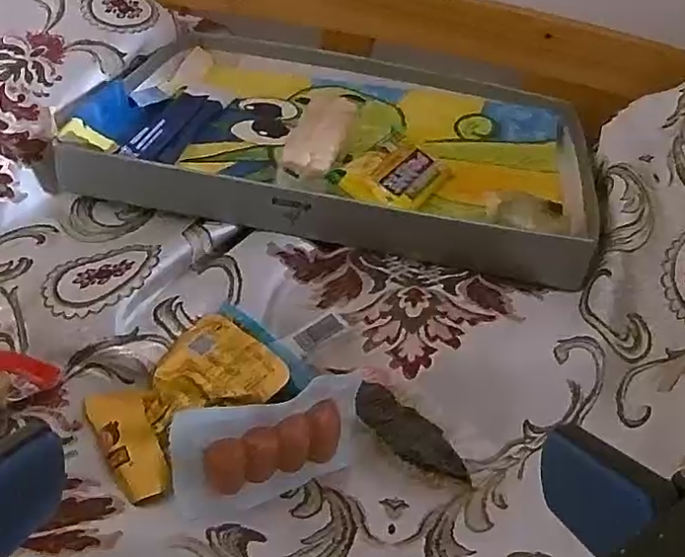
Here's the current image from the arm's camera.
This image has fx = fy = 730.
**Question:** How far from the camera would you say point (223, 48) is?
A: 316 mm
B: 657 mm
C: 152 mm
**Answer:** B

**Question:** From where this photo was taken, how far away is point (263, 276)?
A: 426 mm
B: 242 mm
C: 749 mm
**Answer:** A

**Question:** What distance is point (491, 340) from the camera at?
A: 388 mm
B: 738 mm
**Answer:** A

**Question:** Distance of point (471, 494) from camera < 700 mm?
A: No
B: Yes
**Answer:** B

